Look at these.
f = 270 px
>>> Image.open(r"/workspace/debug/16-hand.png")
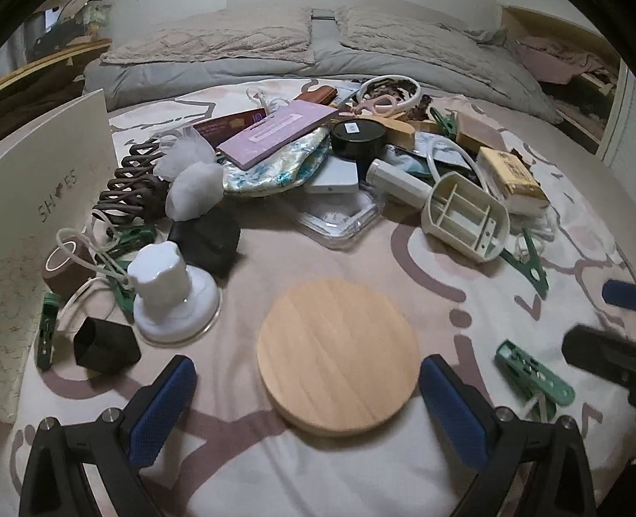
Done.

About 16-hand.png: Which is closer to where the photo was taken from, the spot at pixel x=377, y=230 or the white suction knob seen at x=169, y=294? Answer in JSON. {"value": "white suction knob seen at x=169, y=294"}
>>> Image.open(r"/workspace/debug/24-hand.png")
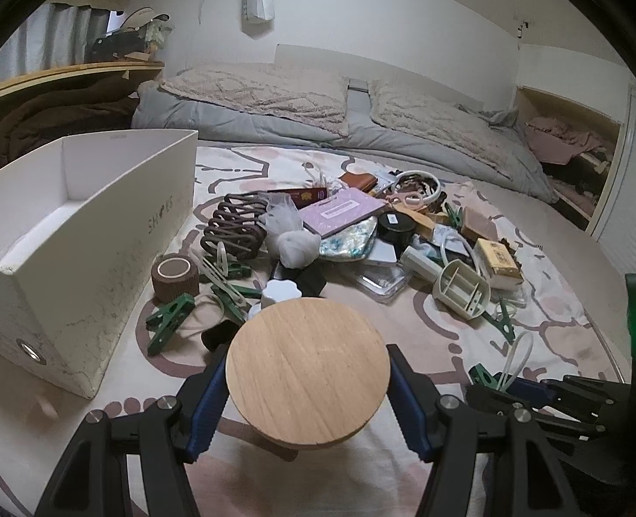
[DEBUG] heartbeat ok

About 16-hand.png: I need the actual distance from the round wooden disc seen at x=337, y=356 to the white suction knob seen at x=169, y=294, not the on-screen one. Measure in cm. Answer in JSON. {"value_cm": 8.2}
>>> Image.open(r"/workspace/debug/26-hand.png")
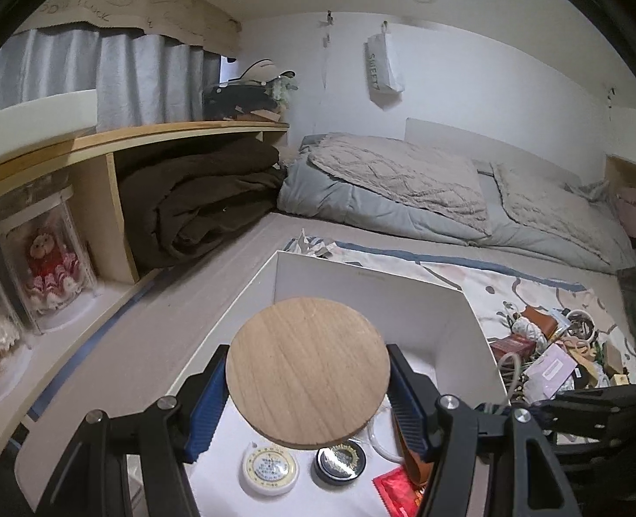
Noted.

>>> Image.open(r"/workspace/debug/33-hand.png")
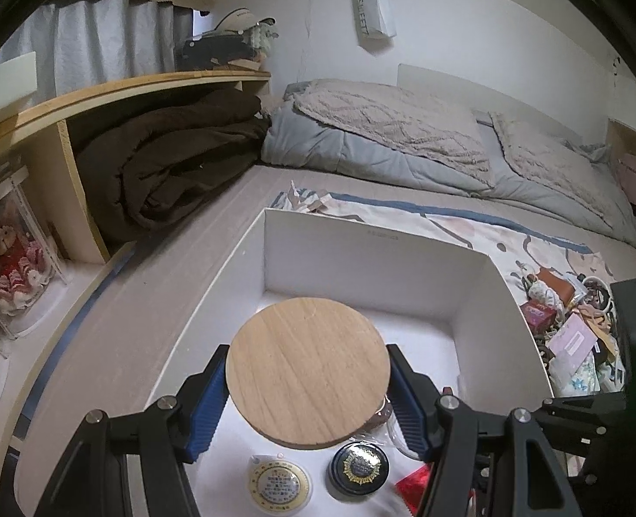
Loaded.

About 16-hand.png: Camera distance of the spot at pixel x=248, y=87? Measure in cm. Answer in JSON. {"value_cm": 42.8}
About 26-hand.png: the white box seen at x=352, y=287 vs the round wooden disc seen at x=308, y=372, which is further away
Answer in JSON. {"value": "white box"}
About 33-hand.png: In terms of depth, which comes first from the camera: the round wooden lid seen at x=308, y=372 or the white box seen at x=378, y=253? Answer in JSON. {"value": "round wooden lid"}
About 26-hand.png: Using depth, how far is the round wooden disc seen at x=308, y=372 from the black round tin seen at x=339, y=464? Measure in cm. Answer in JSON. {"value_cm": 18.0}
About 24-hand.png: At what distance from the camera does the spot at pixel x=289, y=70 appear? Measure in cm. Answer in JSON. {"value_cm": 94.5}
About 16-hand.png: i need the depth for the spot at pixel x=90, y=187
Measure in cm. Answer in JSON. {"value_cm": 19.3}
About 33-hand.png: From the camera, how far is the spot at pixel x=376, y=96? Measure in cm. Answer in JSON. {"value_cm": 81.1}
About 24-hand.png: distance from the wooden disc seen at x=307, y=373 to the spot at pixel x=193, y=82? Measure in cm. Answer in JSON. {"value_cm": 100.8}
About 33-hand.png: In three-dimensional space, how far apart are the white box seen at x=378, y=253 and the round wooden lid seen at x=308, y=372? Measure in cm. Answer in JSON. {"value_cm": 21.4}
